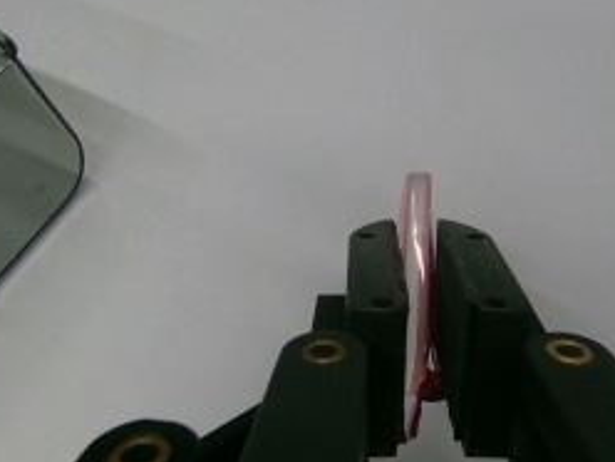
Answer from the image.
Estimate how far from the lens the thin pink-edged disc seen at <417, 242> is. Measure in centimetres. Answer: 10 centimetres or so.
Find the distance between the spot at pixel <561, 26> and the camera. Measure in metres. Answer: Roughly 0.18 metres.
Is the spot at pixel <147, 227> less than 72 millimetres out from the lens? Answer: no
